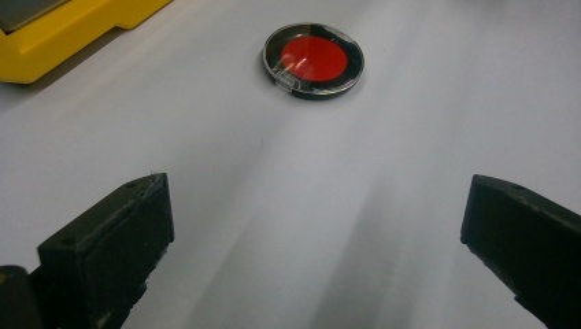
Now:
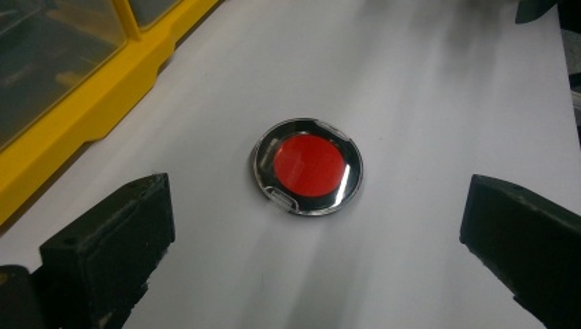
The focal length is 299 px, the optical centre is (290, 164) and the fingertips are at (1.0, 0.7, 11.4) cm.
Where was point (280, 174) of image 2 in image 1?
[286, 62]
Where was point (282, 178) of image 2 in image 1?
[288, 65]
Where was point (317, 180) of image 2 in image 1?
[320, 69]
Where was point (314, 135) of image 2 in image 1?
[319, 36]
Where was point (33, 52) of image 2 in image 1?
out of view
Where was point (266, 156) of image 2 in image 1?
[275, 48]
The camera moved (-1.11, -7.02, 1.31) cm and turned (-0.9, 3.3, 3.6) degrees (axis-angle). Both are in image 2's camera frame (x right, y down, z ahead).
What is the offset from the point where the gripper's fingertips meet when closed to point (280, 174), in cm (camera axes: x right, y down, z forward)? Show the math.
In image 1: (286, 62)
Lens distortion: small
Without the rotation = (286, 62) rotated by (0.9, -3.3, -3.6) degrees = (262, 57)
Parallax in y = 57 - 174 = -117 px
Pixels from centre = 57 - 164 = -107 px
Depth = (focal length * move down - pixels from centre * move ahead) / parallax = (299 * (-7.02) - (-107) * 1.31) / (-117) = (-2098.98 - (-140.17)) / (-117) = -1958.81 / (-117) = 16.7 cm
Right of the camera = (x - centre x) * depth / focal length = (280 - 290) * 16.7 / 299 = -0.6 cm
Down from the camera = (y - centre y) * depth / focal length = (174 - 164) * 16.7 / 299 = 0.6 cm
Offset = (right, down, depth) - fingertips = (-0.6, 0.6, 16.7) - (1.0, 0.7, 11.4) = (-1.6, -0.1, 5.3) cm
Between the fingers? no
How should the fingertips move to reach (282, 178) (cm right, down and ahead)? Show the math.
In image 1: (288, 65)
Lens distortion: small
Without the rotation = (288, 65) rotated by (0.9, -3.3, -3.6) degrees = (264, 60)
Parallax in y = 60 - 178 = -118 px
Pixels from centre = 60 - 164 = -104 px
Depth = (focal length * move down - pixels from centre * move ahead) / parallax = (299 * (-7.02) - (-104) * 1.31) / (-118) = (-2098.98 - (-136.24)) / (-118) = -1962.74 / (-118) = 16.6 cm
Right of the camera = (x - centre x) * depth / focal length = (282 - 290) * 16.6 / 299 = -0.4 cm
Down from the camera = (y - centre y) * depth / focal length = (178 - 164) * 16.6 / 299 = 0.8 cm
Offset = (right, down, depth) - fingertips = (-0.4, 0.8, 16.6) - (1.0, 0.7, 11.4) = (-1.4, 0.1, 5.2) cm
Between the fingers? no
